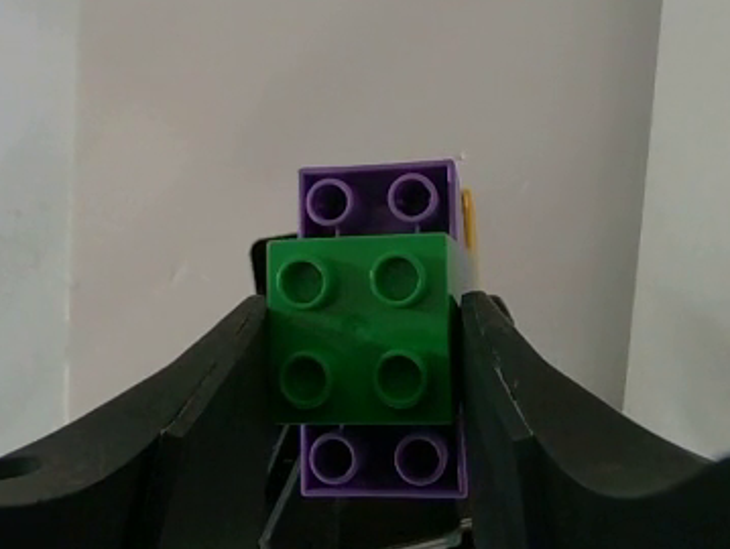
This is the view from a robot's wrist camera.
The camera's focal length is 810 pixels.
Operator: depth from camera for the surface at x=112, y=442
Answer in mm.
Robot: 83 millimetres.
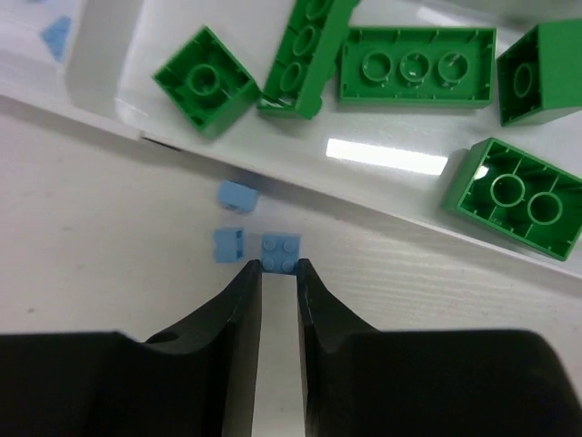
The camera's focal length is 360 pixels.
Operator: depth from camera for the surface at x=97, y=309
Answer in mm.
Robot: 187 millimetres.
